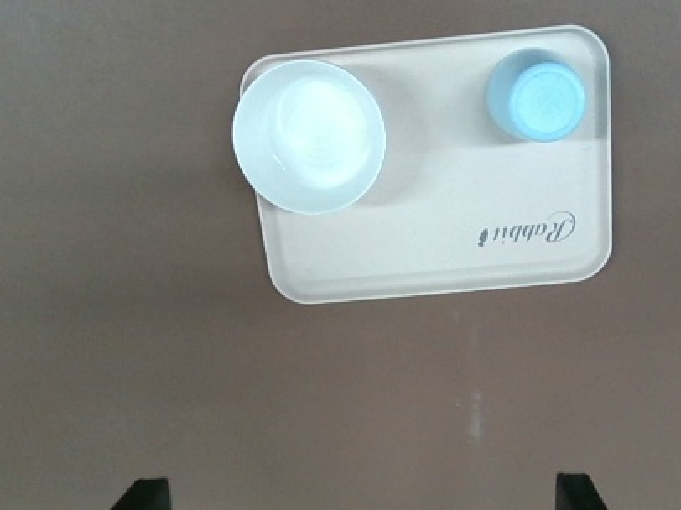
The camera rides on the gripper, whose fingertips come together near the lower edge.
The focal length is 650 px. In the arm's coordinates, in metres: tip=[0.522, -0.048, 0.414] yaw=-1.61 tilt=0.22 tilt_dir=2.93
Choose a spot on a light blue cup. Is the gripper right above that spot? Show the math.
Light blue cup: at (534, 96)
Where the gripper would land: (414, 166)
Gap right in the picture ≈ 0.087 m
Gap up in the picture ≈ 0.066 m
Picture right, in the arm's axes = (cos(yaw), sin(yaw)) = (cos(-1.61), sin(-1.61)) = (-0.039, -0.999)
Picture up, in the arm's axes = (-sin(yaw), cos(yaw)) = (0.999, -0.039)
Move = gap right × picture right + gap up × picture up = 0.087 × (-0.039, -0.999) + 0.066 × (0.999, -0.039) = (0.063, -0.089) m
New position = tip + move = (0.522, -0.048) + (0.063, -0.089) = (0.585, -0.137) m
Length of the move = √(0.063² + (-0.089)²) = 0.109 m
Lined up (within 0.02 m)? 0.109 ≥ 0.02, so no
